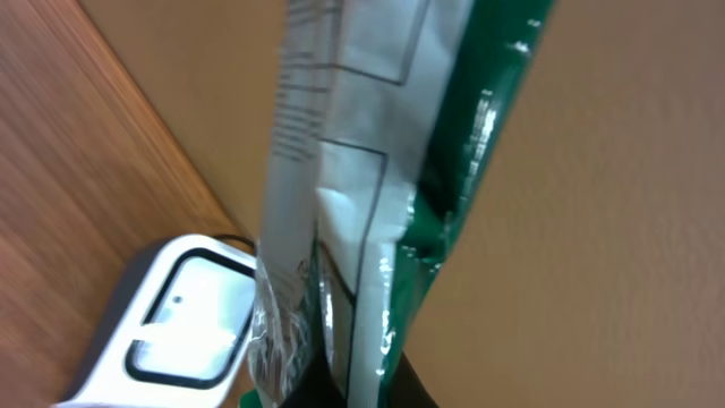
(1) Is the spot at (124, 346) or the spot at (369, 325) the nearer one? Reply in plain English.
Solution: It looks like the spot at (369, 325) is nearer.
(2) how far the spot at (71, 332) from the spot at (119, 213)
Answer in meters. Reply in plain English.
Solution: Looks like 0.087 m.
(3) The spot at (146, 346) closer than the spot at (119, 213)?
Solution: Yes
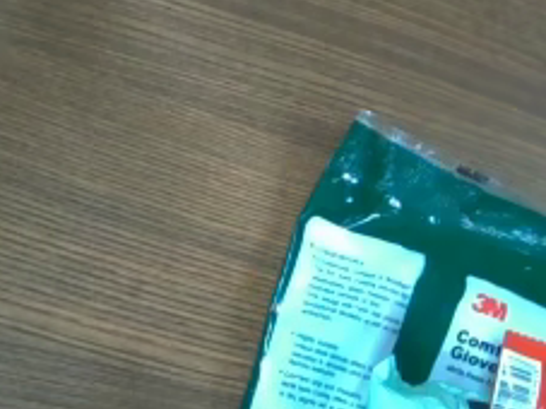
(4) Is the spot at (10, 309) or the spot at (374, 68) the nearer one? Reply in plain English.
Solution: It looks like the spot at (10, 309) is nearer.
(5) how far the spot at (236, 83) from the spot at (280, 58)
Answer in meters. Reply in plain English.
Solution: Looks like 0.021 m.
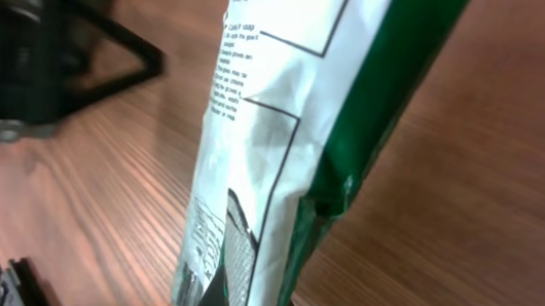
(6) Is the packet at (301, 127) or the spot at (540, 67) the nearer one? Reply in plain English.
Solution: It looks like the packet at (301, 127) is nearer.
(7) how far the spot at (444, 229) from the packet at (301, 127)
Answer in meters. Reply in plain English.
Solution: Looks like 0.151 m.
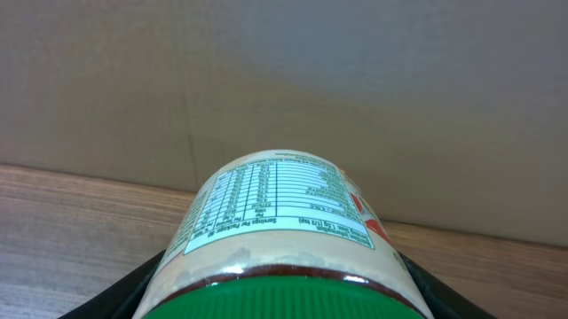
(8) Is the jar at (280, 221) or the spot at (153, 63) the nearer one? Reply in plain English.
Solution: It looks like the jar at (280, 221) is nearer.
(9) how far the jar at (280, 221) from the green lid at (284, 297)
Answer in meters. Reply in plain English.
Solution: Looks like 0.018 m.
